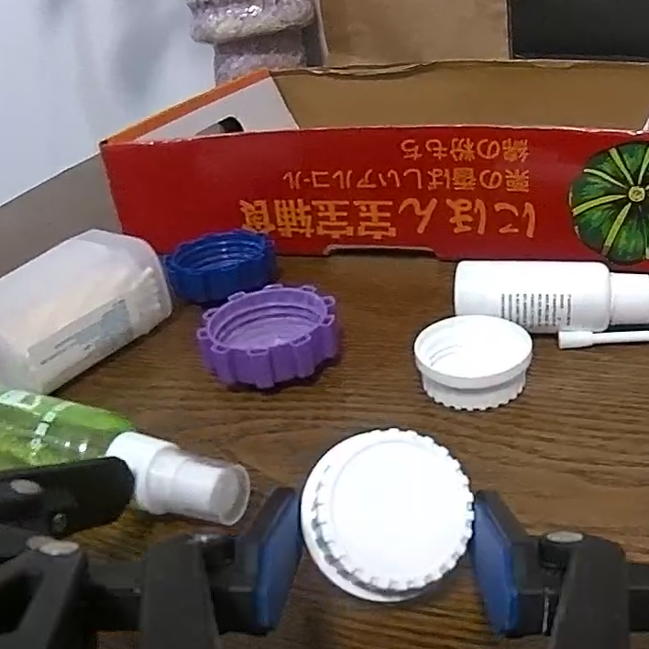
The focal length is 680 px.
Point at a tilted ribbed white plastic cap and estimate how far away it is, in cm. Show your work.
Position in the image: (385, 522)
Edge pixels: (386, 430), (386, 602)
Span in the image = 602 - 430 = 172 px
True span ≈ 3.7 cm
Distance from the camera = focal length · true span / span in the image = 680 · 3.7 / 172 = 14.6 cm
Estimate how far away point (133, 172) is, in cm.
36.1
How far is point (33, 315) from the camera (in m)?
0.258
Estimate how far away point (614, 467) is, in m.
0.205
